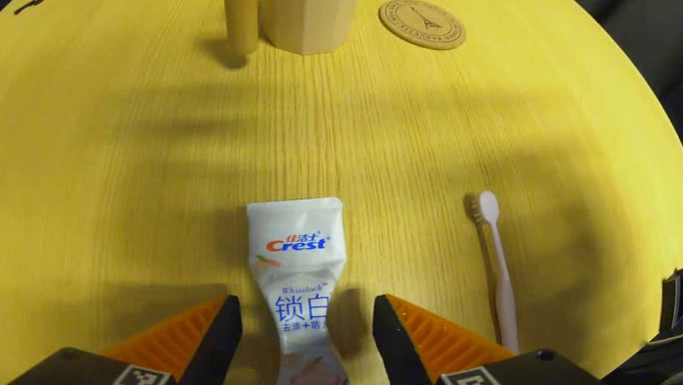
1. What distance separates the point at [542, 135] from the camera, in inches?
The depth is 9.4 in.
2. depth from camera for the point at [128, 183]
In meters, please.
The depth is 0.175 m.
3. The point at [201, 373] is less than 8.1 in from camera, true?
Yes
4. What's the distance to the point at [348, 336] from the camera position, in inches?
I'd say 6.5 in.
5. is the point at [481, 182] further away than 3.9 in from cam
Yes
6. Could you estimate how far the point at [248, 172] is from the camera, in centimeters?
It's about 19.1 cm away.
